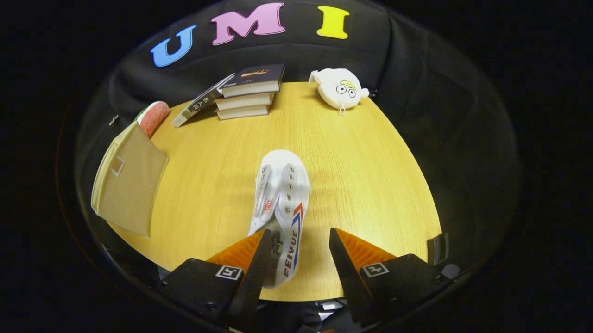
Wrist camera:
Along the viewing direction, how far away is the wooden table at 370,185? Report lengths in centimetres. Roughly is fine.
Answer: Approximately 26 centimetres.
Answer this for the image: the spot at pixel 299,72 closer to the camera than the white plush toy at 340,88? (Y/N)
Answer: N
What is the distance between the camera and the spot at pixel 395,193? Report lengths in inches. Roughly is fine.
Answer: I'd say 10 inches.
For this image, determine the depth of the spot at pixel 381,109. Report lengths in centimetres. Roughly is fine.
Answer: Depth: 78 centimetres.
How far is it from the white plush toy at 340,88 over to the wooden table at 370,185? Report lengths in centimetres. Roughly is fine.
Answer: Around 31 centimetres, point to point.
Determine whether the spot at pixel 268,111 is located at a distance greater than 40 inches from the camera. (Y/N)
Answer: N
